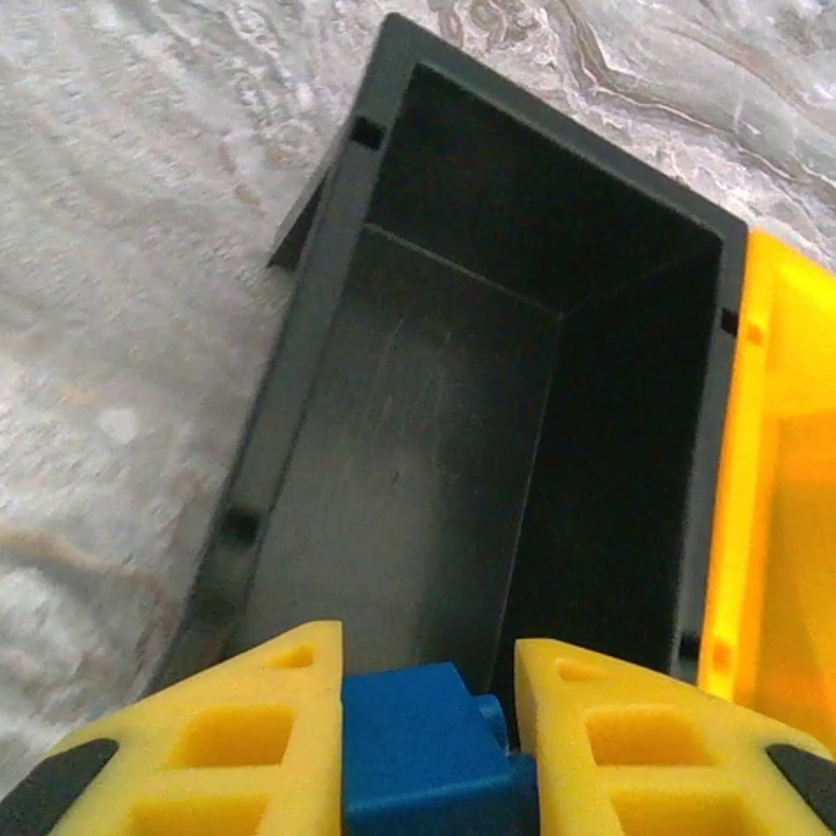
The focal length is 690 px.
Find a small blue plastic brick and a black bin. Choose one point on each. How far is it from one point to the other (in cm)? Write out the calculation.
Small blue plastic brick: at (419, 752), depth ≈ 6.3 cm
Black bin: at (440, 432), depth ≈ 23.2 cm
Gap in the image plane ≈ 2.6 cm
Depth gap = 23.2 − 6.3 = 16.9 cm
Straight-line distance = √(gap in the image plane² + depth gap²) = √(2.6² + 16.9²) = 17.1 cm
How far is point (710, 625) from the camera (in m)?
0.168
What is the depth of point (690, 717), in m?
0.066
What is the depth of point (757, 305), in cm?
19.6
